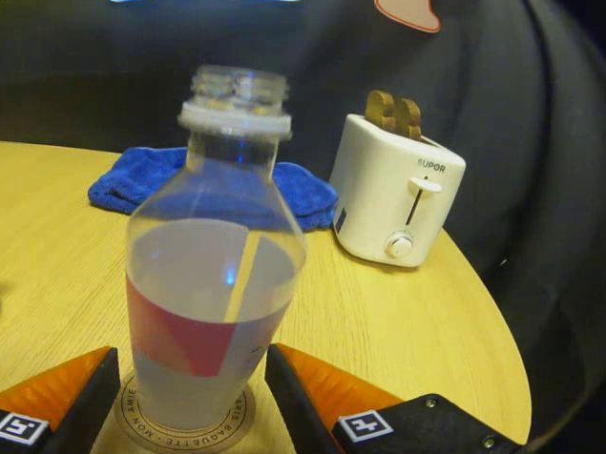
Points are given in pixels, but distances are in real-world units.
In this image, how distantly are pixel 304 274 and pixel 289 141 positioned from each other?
268mm

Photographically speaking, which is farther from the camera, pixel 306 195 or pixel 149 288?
pixel 306 195

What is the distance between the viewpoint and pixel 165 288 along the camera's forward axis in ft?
0.23

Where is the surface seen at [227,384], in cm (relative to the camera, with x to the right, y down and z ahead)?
(-2.4, 7.0, 10.3)

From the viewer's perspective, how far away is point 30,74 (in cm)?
33.7

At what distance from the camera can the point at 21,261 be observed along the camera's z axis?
0.20 meters

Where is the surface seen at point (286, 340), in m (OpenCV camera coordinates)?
(-0.007, 0.100, 0.228)

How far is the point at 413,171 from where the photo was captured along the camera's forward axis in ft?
0.92

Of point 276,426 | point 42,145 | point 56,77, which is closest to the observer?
point 276,426

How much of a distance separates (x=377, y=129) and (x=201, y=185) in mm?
294

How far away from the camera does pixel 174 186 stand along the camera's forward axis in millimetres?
74

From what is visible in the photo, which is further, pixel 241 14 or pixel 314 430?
pixel 241 14

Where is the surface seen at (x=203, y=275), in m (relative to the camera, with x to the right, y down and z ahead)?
(-0.024, 0.014, 0.072)

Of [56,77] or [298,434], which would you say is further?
[56,77]

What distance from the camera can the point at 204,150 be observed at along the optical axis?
2.67 inches

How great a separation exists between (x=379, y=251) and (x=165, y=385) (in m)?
0.27

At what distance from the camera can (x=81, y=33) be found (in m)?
0.32

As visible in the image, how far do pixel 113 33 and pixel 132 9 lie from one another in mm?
62

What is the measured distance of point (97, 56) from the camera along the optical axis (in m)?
0.35

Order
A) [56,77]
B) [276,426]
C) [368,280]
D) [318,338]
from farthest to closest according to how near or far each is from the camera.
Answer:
[56,77] → [368,280] → [318,338] → [276,426]

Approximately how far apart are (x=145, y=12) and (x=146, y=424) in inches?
23.17

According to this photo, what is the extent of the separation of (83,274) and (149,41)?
16.61 inches

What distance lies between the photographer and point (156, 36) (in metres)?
0.36
